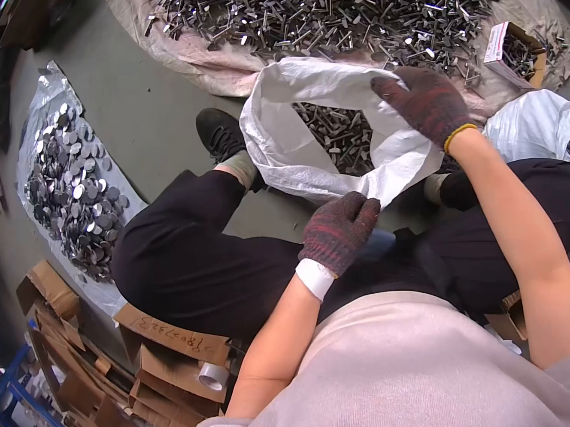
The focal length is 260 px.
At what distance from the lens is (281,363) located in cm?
30.1

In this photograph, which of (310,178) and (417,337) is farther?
(310,178)

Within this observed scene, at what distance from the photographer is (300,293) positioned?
12.29 inches

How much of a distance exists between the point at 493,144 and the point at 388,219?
0.349m

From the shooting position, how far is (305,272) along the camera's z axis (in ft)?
1.044

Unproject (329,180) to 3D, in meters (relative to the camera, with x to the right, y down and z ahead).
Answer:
(0.063, -0.048, 0.375)

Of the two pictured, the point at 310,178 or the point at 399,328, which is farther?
the point at 310,178

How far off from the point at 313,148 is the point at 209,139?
9.42 inches

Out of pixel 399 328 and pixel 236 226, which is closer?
pixel 399 328

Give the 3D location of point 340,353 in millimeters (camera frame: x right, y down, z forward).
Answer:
(52, 144, 239)

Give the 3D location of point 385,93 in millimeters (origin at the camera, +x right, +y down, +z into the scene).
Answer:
(109, -142, 266)

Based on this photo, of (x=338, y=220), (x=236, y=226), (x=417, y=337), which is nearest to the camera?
(x=417, y=337)

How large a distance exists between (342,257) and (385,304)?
8.2cm

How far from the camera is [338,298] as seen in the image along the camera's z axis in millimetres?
339

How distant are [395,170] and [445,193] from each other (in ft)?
0.534

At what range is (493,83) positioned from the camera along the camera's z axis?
0.454 meters

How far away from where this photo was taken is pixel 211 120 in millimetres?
551

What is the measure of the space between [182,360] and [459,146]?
908 mm

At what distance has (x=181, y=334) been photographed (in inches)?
24.02

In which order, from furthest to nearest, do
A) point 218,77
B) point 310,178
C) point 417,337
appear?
point 218,77
point 310,178
point 417,337

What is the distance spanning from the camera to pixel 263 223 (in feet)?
2.274

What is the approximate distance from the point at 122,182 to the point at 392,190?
77.5 centimetres

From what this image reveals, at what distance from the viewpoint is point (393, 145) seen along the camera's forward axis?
1.157 feet
